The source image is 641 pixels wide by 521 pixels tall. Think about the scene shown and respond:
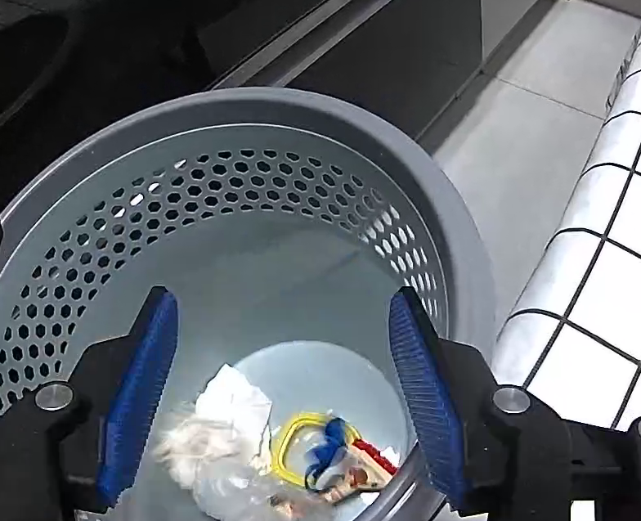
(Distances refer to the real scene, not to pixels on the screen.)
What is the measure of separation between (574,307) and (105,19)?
334mm

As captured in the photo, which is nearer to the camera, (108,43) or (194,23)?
(108,43)

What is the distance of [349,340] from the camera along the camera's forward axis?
1.436ft

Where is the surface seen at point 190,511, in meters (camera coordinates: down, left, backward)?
(0.210, 0.101, -0.367)

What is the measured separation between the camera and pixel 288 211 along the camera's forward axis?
0.324 m

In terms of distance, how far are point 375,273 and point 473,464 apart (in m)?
0.246

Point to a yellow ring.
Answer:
(292, 433)

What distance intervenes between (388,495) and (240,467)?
25.9 centimetres

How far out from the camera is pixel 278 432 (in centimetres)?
41.1

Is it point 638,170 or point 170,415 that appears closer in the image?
point 638,170

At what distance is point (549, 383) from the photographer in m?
0.173

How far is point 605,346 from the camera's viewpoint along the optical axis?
0.175 metres

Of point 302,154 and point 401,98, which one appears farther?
point 401,98

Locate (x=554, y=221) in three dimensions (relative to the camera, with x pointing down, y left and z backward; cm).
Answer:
(-4.9, -35.7, -70.5)

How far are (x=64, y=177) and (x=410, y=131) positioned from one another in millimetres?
544

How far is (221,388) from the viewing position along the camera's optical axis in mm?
444

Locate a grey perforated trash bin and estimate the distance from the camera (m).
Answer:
[239, 111], 0.270 m

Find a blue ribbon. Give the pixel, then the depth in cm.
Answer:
(329,446), 37.4 cm

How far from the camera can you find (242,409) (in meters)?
0.428

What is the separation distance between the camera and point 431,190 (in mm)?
201
